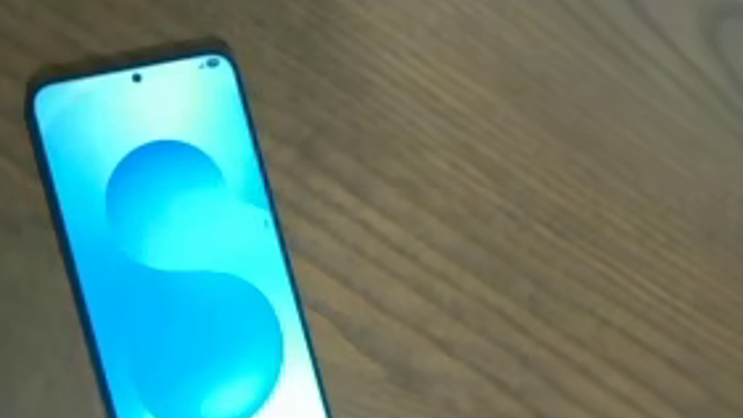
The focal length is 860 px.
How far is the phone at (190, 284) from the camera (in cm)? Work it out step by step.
True size: about 7.3 cm
Opposite edges: (79, 315), (286, 258)
Size in the image = sqrt((286 - 79)^2 + (315 - 258)^2) = 215 px
Depth = focal length * true size / size in the image = 860 * 7.3 / 215 = 29.2 cm
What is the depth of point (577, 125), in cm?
41.1
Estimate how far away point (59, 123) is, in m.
0.280
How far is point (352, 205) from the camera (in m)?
0.342
